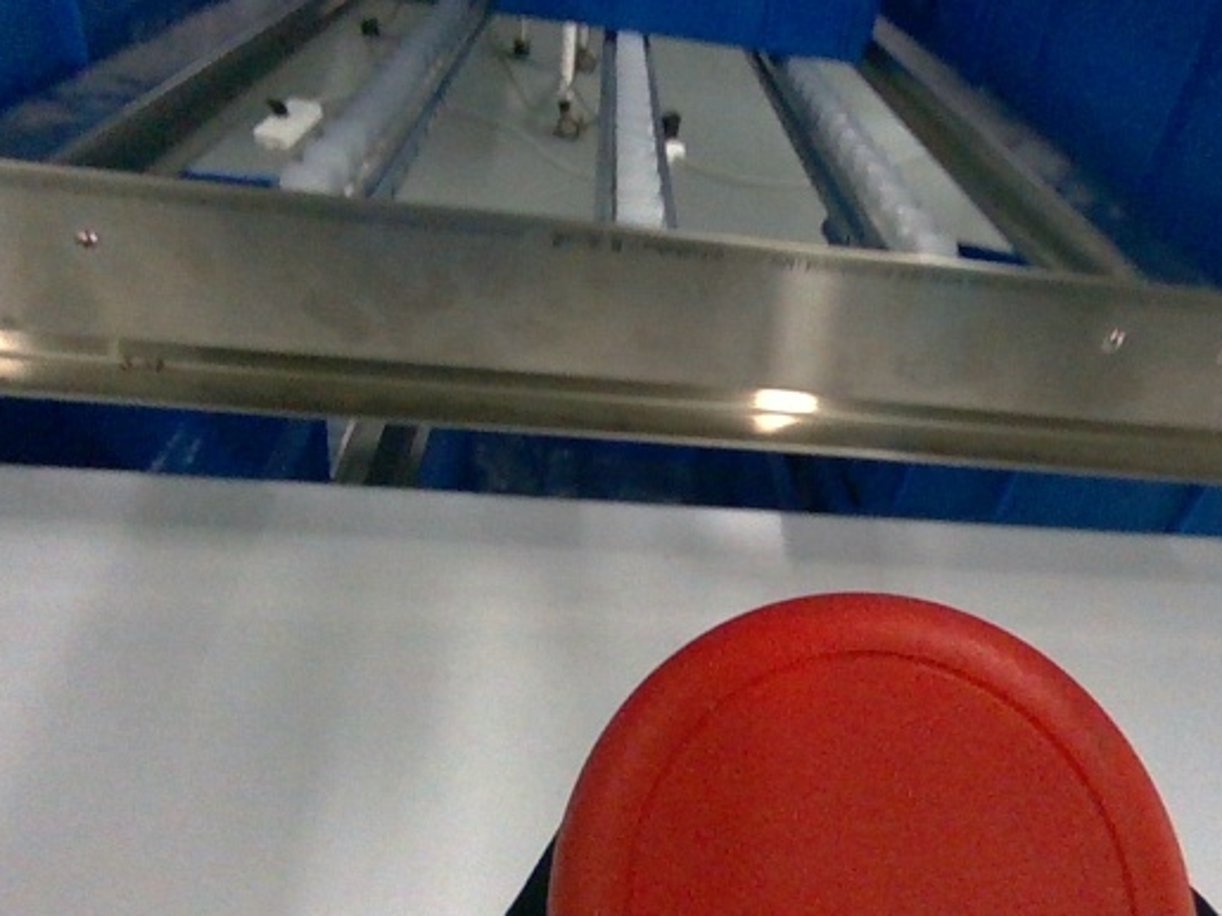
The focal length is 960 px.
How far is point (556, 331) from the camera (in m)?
0.389
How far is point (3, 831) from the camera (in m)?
0.349
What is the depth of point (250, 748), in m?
0.384
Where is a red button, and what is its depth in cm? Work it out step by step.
Pixel: (872, 838)
Endpoints: (565, 816), (1168, 816)
Span in pixels = 1168 - 565 = 603 px
Real span ≈ 4.2 cm
Depth = focal length * real span / span in pixels = 960 * 4.2 / 603 = 6.7 cm
